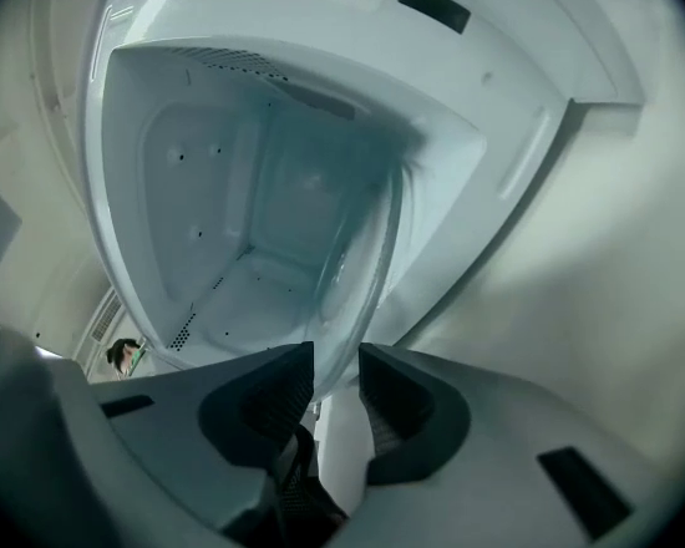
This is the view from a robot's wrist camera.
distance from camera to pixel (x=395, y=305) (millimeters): 100
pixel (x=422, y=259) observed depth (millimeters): 81
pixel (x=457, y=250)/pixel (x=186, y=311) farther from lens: pixel (x=186, y=311)
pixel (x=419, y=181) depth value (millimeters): 94
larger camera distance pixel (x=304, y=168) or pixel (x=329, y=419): pixel (x=304, y=168)
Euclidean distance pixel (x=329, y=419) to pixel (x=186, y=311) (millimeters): 235
